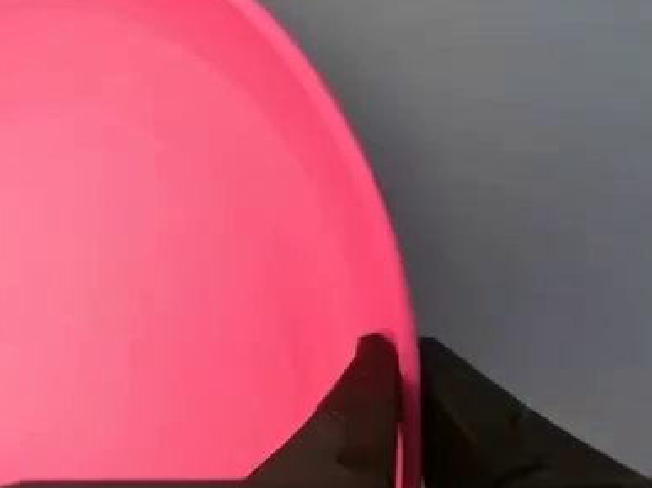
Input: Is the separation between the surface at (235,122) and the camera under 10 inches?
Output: yep
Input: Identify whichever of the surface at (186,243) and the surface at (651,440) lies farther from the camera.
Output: It's the surface at (186,243).
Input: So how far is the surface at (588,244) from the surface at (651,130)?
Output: Looks like 0.9 inches.
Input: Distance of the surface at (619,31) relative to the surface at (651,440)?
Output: Around 2.9 inches, point to point.
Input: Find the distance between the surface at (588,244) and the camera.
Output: I'd say 3.8 inches.
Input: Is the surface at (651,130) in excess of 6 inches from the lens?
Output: nope
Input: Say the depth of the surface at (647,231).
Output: Close to 3.7 inches.
